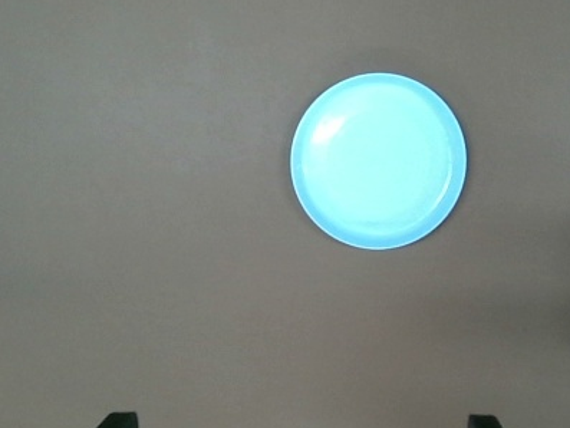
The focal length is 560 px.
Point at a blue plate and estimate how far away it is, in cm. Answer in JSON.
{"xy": [376, 163], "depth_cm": 59.9}
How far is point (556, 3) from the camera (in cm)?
56.8
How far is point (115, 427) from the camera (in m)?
0.14
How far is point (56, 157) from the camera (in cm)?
63.9
